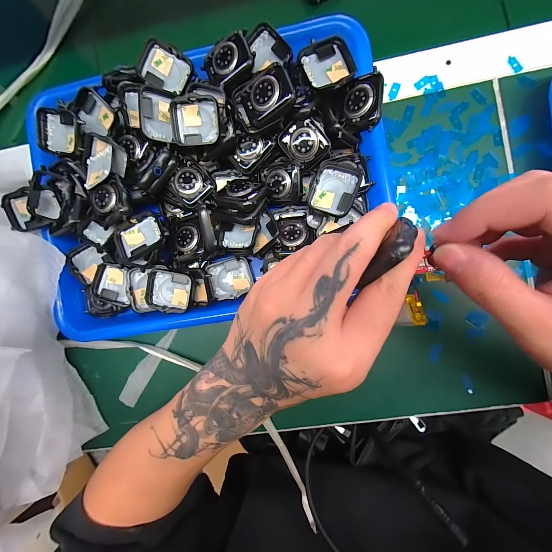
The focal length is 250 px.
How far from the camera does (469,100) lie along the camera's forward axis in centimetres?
23.6

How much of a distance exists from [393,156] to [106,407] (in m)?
0.389

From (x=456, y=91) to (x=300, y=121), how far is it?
156mm

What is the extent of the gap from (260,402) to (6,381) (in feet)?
0.656

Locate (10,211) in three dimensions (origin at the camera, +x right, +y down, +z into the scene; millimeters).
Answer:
(-244, -59, 232)

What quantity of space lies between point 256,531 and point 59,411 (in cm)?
21.4

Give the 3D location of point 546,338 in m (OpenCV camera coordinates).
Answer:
(0.122, 0.028, 0.114)

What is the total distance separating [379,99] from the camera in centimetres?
20.6

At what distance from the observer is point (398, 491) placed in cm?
24.7

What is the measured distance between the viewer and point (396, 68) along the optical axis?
0.791 feet

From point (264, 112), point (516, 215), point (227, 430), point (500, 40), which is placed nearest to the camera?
point (516, 215)

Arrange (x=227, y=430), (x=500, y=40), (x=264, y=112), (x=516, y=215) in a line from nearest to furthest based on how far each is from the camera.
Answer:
(x=516, y=215) → (x=227, y=430) → (x=264, y=112) → (x=500, y=40)

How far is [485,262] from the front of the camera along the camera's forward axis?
0.122 m

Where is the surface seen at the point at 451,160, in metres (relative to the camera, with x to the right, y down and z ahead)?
(0.165, -0.109, 0.238)

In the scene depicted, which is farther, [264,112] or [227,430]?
[264,112]

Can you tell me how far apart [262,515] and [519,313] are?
29.3 cm

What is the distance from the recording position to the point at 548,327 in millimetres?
113

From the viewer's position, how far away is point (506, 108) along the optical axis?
0.766ft

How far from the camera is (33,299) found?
0.785 feet

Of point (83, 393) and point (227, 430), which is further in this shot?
point (83, 393)

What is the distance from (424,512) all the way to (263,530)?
14.9cm

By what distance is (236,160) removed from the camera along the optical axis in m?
0.232

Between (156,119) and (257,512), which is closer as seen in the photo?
(156,119)
